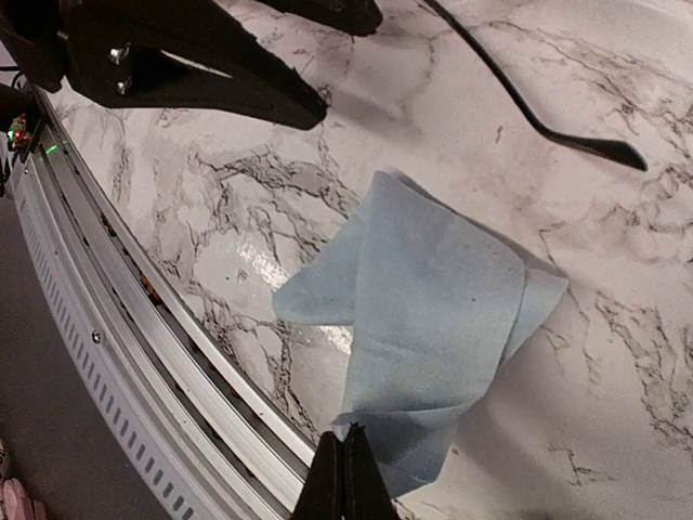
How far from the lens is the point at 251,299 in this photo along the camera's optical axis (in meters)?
0.171

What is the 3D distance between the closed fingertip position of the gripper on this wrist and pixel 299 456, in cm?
7.5

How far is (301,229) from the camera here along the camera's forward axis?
164 mm

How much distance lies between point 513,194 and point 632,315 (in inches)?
2.57

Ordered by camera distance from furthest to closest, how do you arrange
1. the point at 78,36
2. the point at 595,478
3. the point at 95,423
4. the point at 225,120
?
the point at 95,423, the point at 225,120, the point at 595,478, the point at 78,36

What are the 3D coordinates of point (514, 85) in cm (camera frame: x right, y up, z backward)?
(7.3, 7.1, -13.2)

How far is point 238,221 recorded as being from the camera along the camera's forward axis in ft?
0.589

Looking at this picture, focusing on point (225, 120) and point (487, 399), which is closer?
point (487, 399)

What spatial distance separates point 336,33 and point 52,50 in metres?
0.137

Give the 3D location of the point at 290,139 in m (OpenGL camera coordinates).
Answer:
(-0.023, 0.057, -0.173)

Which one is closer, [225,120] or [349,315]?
[349,315]

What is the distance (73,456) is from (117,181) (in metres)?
0.244

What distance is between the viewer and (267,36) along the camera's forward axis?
190 mm

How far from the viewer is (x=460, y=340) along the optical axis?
11.2 cm

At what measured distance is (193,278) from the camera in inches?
7.42

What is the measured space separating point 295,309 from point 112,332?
0.501ft

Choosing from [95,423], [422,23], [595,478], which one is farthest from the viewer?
[95,423]

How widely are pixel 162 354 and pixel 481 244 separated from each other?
7.06 inches

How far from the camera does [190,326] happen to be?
18.9 cm

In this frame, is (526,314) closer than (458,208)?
Yes

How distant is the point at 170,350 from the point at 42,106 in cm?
39.8

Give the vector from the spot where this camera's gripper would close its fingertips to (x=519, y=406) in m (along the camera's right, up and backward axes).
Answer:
(0.066, -0.003, -0.026)

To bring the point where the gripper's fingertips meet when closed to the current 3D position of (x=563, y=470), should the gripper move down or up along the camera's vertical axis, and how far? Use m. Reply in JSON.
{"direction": "down", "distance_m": 0.029}

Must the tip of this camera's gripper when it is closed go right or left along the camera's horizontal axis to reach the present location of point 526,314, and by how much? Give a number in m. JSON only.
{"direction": "right", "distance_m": 0.062}

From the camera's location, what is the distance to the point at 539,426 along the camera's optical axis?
4.52 inches

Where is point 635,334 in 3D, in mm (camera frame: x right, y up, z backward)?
(108, -28, -104)

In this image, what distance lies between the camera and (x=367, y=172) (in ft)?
0.507
